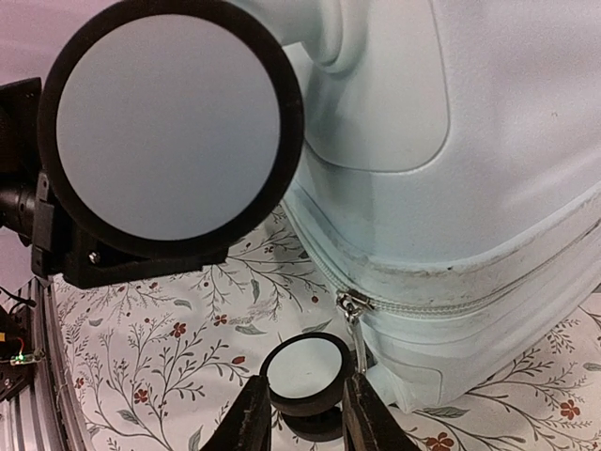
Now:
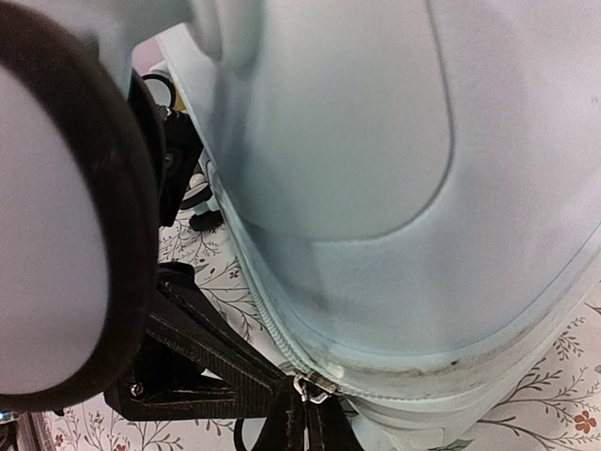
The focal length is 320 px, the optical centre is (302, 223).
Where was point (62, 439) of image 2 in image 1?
[83, 382]
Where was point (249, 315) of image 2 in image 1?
[280, 285]
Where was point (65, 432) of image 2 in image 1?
[86, 376]
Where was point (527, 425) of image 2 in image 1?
[518, 404]
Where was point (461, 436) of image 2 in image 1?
[457, 402]
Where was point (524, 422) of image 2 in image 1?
[515, 401]
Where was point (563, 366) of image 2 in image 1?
[555, 359]
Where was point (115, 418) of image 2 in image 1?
[141, 365]
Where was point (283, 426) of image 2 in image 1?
on the gripper
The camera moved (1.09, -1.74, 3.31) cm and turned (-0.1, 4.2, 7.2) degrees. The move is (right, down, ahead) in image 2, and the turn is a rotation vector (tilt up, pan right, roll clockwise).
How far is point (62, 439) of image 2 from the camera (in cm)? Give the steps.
Match in image 1: (83, 382)
Lens distortion: too large to triangulate
Depth ~ 19.6 cm
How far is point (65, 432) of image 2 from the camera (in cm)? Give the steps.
Match in image 1: (86, 376)
Lens distortion: too large to triangulate
Depth ~ 20.2 cm
